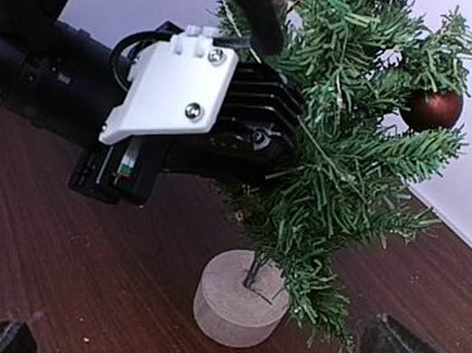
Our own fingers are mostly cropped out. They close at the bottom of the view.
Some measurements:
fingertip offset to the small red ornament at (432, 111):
right: 143 mm; up: 1 mm; forward: 150 mm
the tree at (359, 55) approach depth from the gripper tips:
137 mm
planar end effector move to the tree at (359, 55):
right: 83 mm; up: 36 mm
